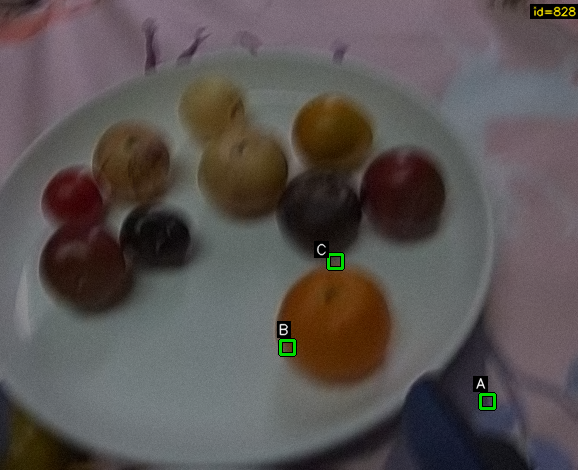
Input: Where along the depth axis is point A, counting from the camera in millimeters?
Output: 208
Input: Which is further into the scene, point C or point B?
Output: point C
